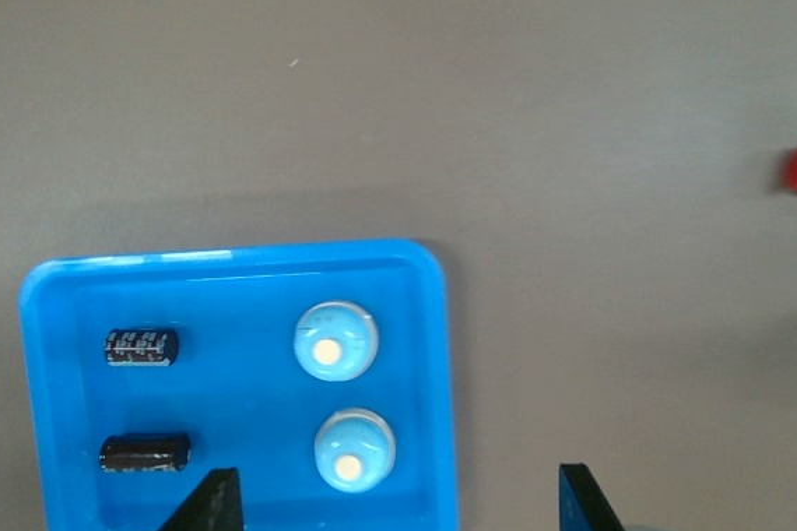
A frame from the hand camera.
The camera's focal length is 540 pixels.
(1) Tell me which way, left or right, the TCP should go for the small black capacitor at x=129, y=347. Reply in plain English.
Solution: In this image, the small black capacitor at x=129, y=347 sits on the gripper's left.
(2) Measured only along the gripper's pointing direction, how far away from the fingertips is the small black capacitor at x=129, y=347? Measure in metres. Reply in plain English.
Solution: Moving straight along its axis, the tool tip reaches the level of the small black capacitor at x=129, y=347 after 0.254 metres.
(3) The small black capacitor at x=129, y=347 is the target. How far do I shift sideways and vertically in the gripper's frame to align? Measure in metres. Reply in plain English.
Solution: In the tool frame, pointing the fingers straight at the small black capacitor at x=129, y=347 calls for a shift of 0.224 metres left and 0.023 metres down.
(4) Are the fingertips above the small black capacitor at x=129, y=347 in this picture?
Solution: No.
